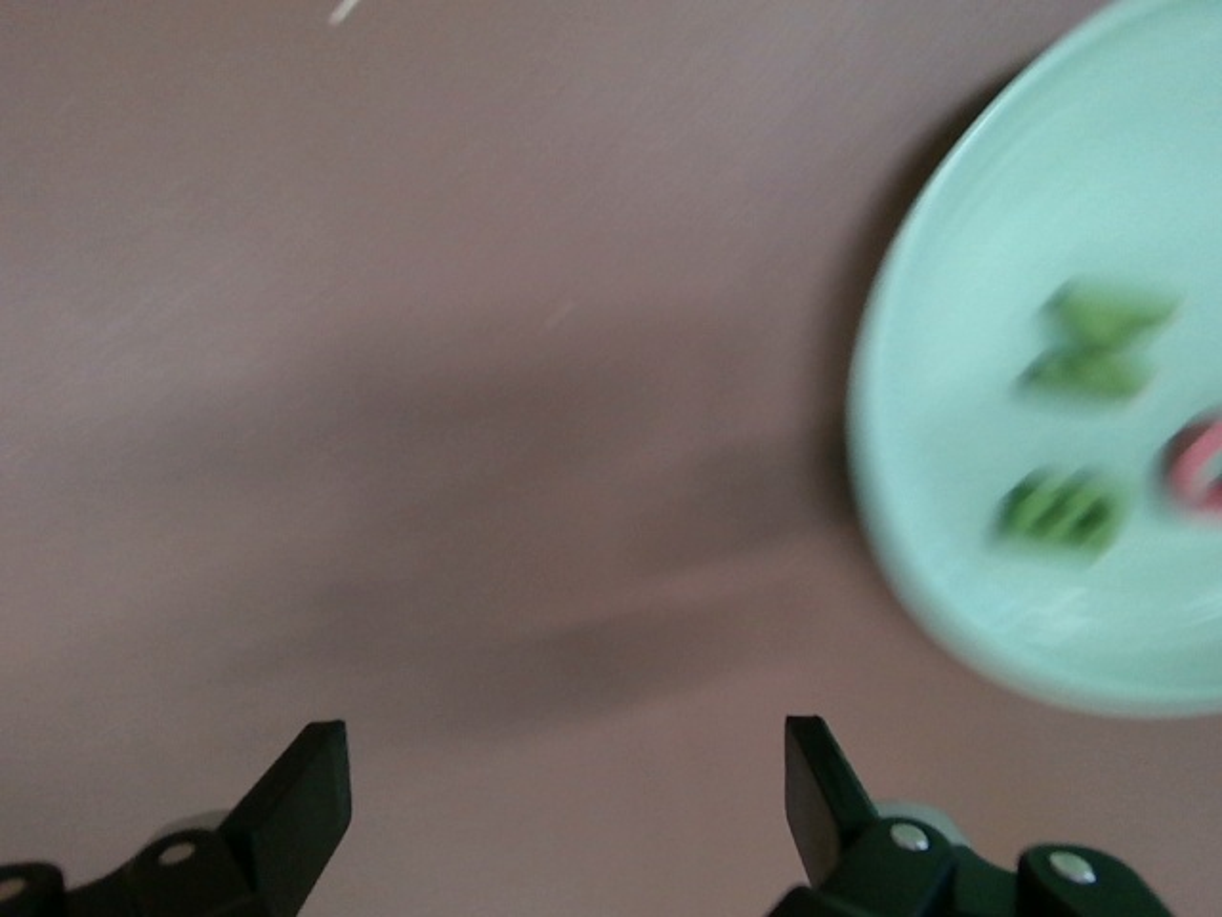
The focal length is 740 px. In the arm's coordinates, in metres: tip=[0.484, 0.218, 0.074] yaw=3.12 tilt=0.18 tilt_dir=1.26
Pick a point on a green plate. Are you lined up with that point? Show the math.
Green plate: at (1089, 172)
Going straight down, the gripper lands at: (592, 574)
Offset right in the picture ~ 0.137 m
Offset up in the picture ~ 0.121 m
Picture right, in the arm's axes = (cos(yaw), sin(yaw)) = (cos(3.12), sin(3.12)) = (-1.000, 0.022)
Picture up, in the arm's axes = (-sin(yaw), cos(yaw)) = (-0.022, -1.000)
Move = offset right * picture right + offset up * picture up = 0.137 * (-1.000, 0.022) + 0.121 * (-0.022, -1.000) = (-0.140, -0.118) m
Goal = tip + move = (0.484, 0.218) + (-0.140, -0.118) = (0.344, 0.100) m
Distance to move = sqrt((-0.140)**2 + (-0.118)**2) = 0.183 m
Lined up (within 0.02 m)? 0.183 >= 0.02, so no
